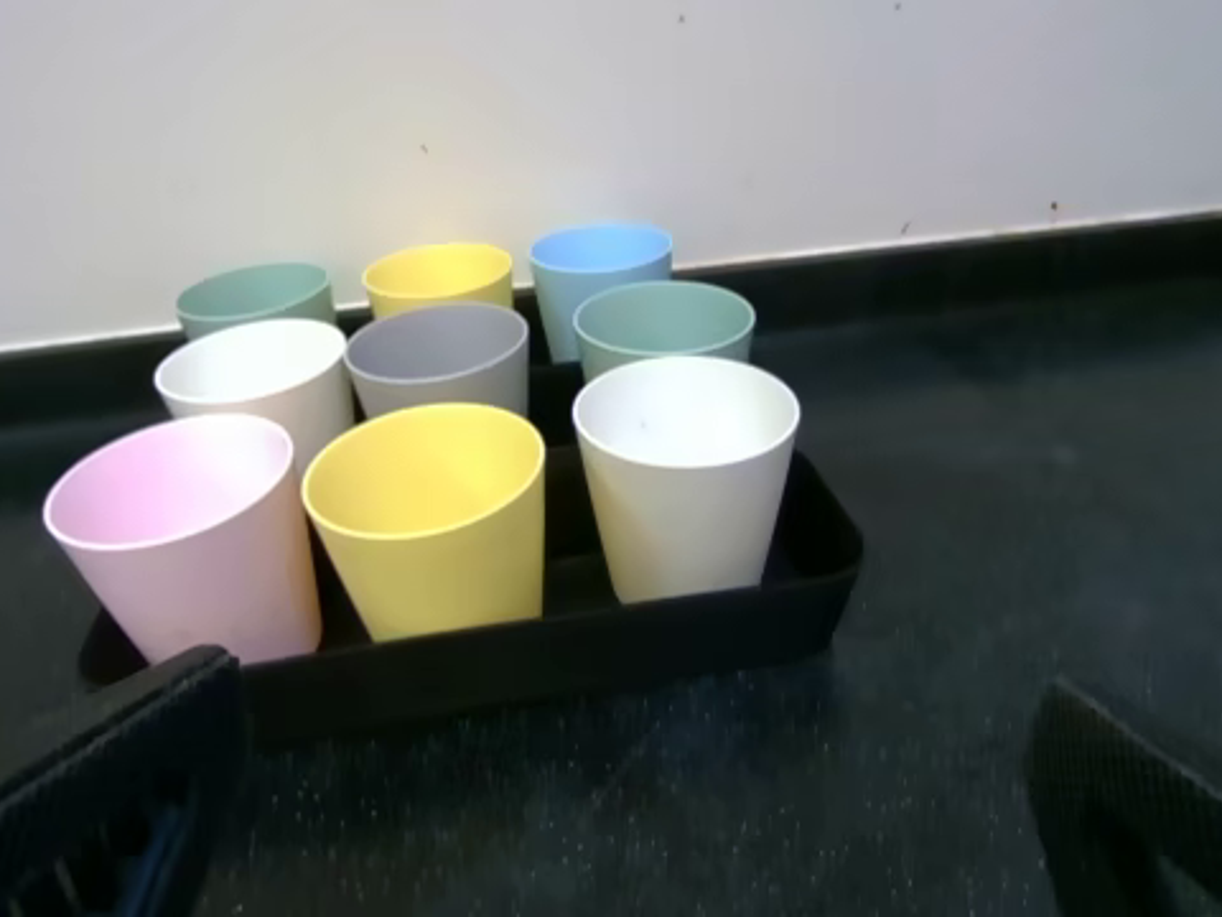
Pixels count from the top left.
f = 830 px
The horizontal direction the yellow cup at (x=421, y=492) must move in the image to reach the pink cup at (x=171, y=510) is left.
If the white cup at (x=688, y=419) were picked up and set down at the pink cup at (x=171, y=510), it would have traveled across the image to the left.
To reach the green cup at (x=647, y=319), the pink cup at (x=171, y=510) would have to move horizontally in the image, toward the right.
